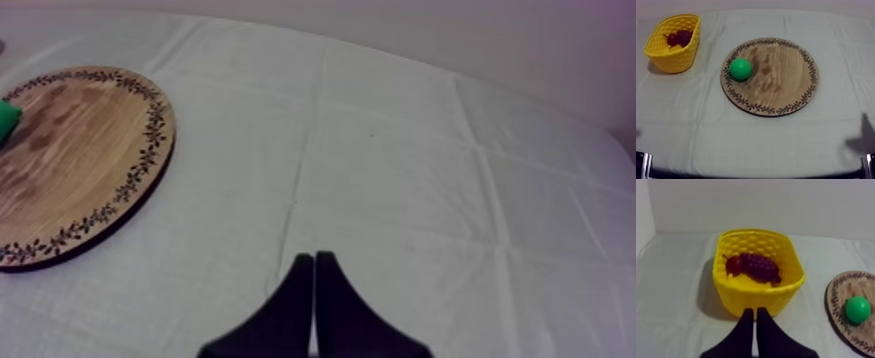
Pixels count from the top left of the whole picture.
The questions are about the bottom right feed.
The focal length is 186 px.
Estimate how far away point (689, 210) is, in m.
0.671
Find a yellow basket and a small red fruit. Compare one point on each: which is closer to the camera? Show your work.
Yellow basket: at (757, 295), depth: about 34.2 cm
Small red fruit: at (733, 264), depth: about 50.4 cm
Depths: 34.2 < 50.4
Closer: yellow basket
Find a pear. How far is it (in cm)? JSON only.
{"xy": [858, 309], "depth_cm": 37.8}
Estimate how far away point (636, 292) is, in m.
0.457
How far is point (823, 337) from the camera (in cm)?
37.9
